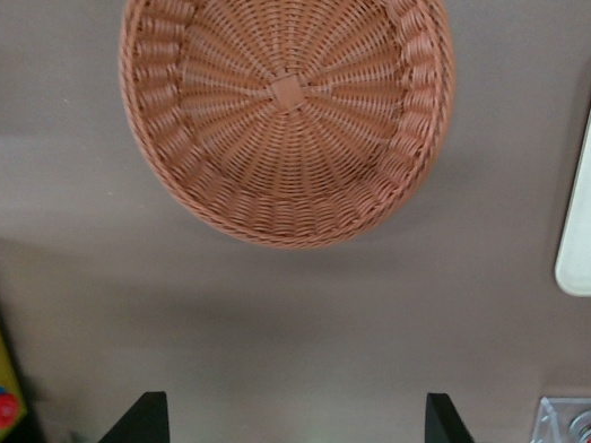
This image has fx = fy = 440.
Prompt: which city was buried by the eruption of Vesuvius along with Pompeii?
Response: Herculaneum was also buried in the 79 AD eruption.

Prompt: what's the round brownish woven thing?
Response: a wicker-style basket

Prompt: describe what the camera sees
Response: A round woven basket sits empty on a plain grey surface, with a few partly visible items at the edges and two dark gripper tips at the bottom.

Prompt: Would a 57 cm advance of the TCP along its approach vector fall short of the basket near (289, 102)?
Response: No

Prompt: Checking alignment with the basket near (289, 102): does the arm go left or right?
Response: Left, as far as I can tell.

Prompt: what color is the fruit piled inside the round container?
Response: There's no fruit in it, the round container is empty.

